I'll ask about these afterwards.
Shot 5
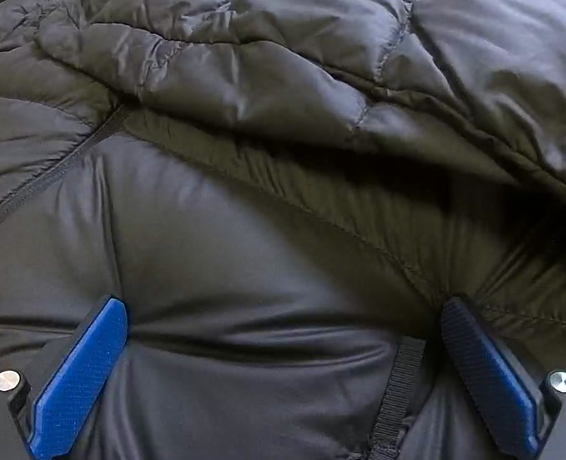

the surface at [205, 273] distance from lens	11.1 cm
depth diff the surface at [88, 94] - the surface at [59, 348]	7.2 cm
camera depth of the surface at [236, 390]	9.9 cm
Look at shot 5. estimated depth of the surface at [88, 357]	8.7 cm
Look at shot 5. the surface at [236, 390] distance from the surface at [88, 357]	4.0 cm
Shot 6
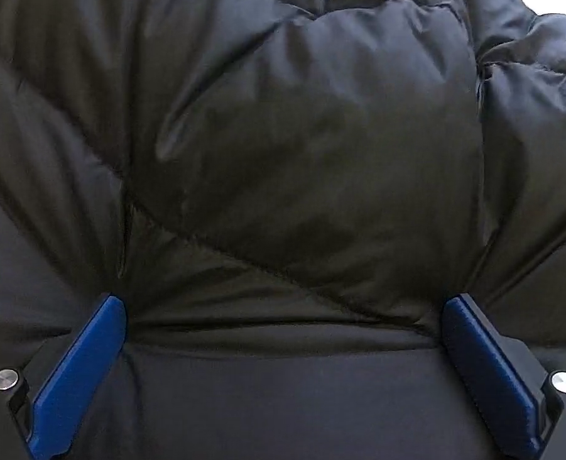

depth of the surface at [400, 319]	10.9 cm
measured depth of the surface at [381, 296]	10.8 cm
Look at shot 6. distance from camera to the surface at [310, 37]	10.7 cm
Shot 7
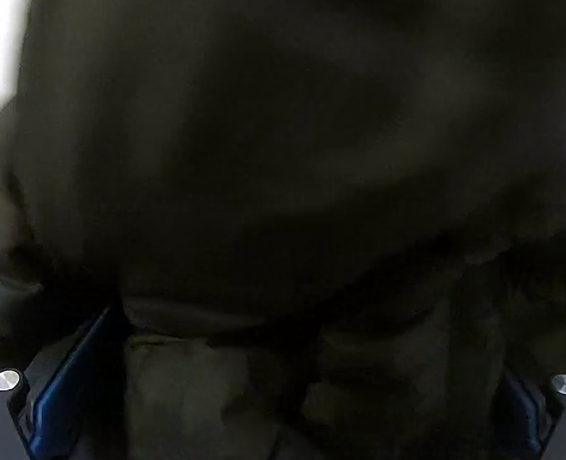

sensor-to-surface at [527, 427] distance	6.3 cm
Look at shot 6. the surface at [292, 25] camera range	11.0 cm
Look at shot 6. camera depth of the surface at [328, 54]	10.5 cm
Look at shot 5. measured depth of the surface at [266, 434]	9.3 cm
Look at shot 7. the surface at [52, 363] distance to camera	7.8 cm
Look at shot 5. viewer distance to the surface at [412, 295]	10.8 cm
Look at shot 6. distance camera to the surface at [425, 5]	11.6 cm
